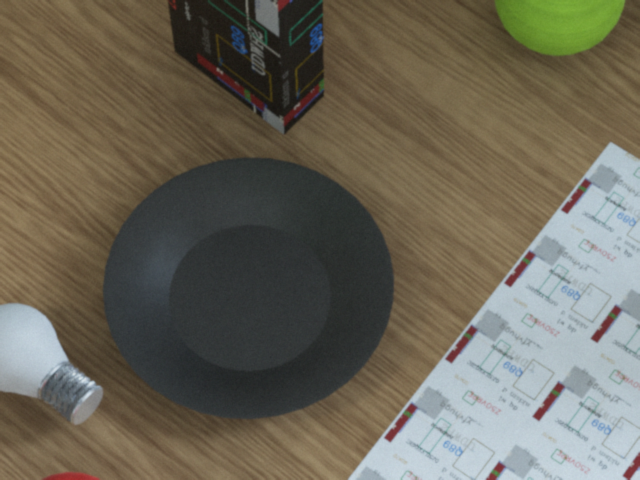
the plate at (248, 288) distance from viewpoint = 46 inches
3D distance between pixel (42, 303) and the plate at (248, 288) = 5 inches
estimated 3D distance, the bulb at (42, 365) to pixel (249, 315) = 5 inches
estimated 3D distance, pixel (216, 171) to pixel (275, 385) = 5 inches
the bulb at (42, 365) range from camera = 44 inches
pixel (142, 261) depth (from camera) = 46 inches
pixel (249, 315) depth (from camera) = 46 inches
